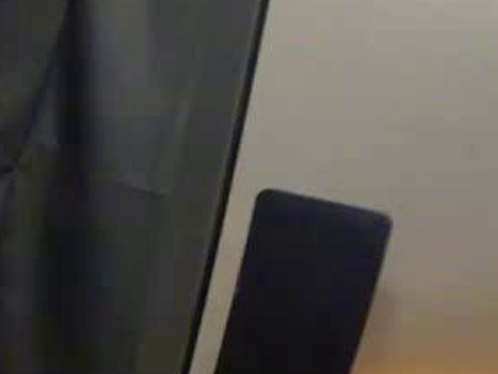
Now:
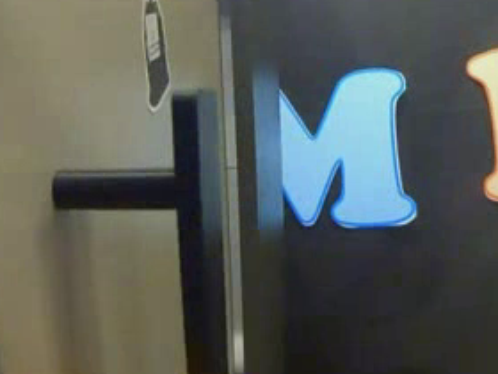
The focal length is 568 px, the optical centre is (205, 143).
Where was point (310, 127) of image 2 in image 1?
out of view
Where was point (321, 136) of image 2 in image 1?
out of view
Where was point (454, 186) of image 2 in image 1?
out of view
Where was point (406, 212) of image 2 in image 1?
out of view
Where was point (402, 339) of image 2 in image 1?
out of view
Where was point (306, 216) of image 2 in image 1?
out of view
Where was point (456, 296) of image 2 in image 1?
out of view
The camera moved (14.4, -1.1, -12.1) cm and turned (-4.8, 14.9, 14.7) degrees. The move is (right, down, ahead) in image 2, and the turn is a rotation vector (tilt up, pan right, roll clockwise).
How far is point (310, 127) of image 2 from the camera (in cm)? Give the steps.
Match in image 1: out of view, so can't triangulate
Depth ≈ 95.5 cm
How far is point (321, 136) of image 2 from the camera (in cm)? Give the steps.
Match in image 1: out of view, so can't triangulate
Depth ≈ 94.8 cm
